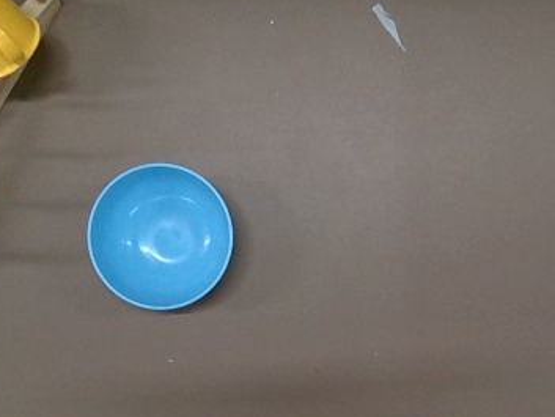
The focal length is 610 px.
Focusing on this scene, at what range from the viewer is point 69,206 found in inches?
24.53

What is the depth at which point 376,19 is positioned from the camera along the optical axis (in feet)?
2.026

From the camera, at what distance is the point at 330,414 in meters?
0.595

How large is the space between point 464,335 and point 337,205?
0.183 m

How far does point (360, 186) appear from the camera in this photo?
608 millimetres

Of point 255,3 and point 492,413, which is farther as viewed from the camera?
point 255,3

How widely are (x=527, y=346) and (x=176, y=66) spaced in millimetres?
448

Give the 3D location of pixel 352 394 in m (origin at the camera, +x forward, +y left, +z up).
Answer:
(0.595, -0.076, -0.186)

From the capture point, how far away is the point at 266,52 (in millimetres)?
622

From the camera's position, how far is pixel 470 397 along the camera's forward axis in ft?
1.928

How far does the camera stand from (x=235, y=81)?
0.622 meters

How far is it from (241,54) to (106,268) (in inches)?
9.72

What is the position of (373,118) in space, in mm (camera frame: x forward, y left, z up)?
(611, -95, 88)

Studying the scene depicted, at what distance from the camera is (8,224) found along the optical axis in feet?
2.053

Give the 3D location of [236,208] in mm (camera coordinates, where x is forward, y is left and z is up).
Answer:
(613, 40, -1)

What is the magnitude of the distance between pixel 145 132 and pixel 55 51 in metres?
0.121

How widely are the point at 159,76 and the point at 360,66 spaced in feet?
0.655

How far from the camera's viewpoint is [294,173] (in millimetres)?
612

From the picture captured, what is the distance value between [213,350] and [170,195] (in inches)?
6.23
